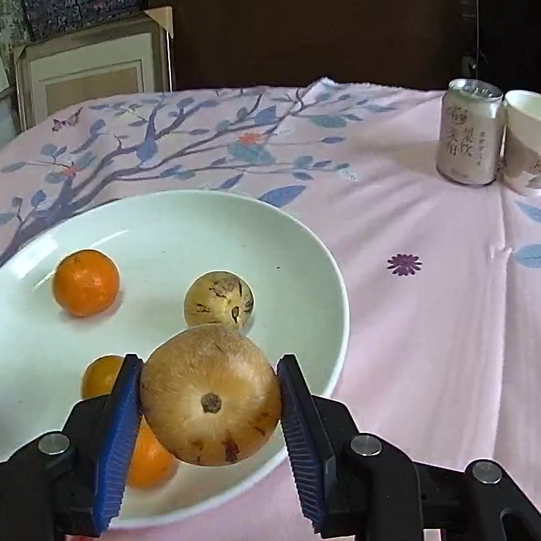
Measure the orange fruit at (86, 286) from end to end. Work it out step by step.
True size ≈ 4.5 cm
Edges: (86, 249), (86, 316)
Size in the image = 316 - 249 = 67 px
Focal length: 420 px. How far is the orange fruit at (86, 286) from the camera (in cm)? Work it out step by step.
Depth = focal length × true size / size in the image = 420 × 4.5 / 67 = 28.2 cm
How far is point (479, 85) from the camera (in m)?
0.308
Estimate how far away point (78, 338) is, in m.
0.271
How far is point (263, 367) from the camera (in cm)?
11.2
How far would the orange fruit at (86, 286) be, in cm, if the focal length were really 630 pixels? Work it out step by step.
Depth = focal length × true size / size in the image = 630 × 4.5 / 67 = 42.3 cm
